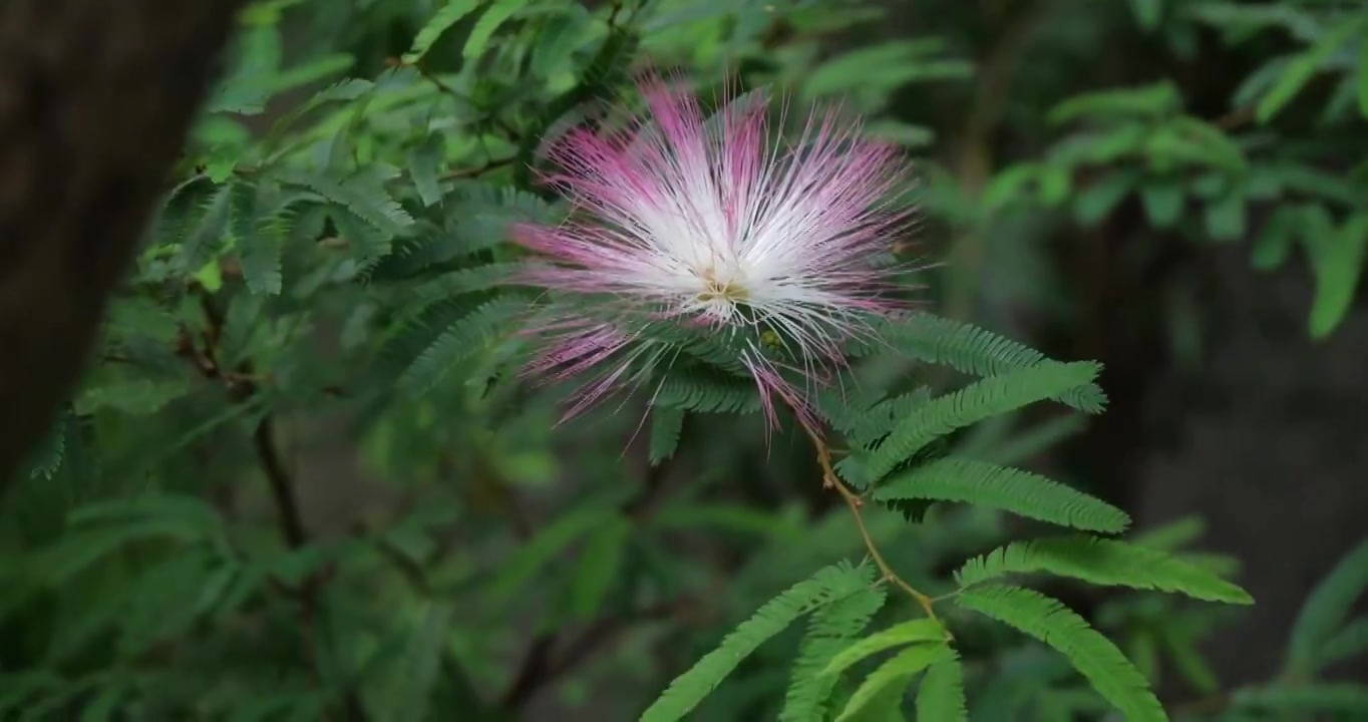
The leaf stem @ (860, 518) appears at a camera distance of 27.3cm.
The distance from the powder puff flower @ (714, 245) to the green leaflet @ (1103, 567) is 7.7cm.
The powder puff flower @ (714, 245) is approximately 5.8cm in width.
The z-distance from the camera to the green leaflet @ (1103, 567) is 26.0cm.
The longest side of the green leaflet @ (1103, 567) is approximately 3.7cm.
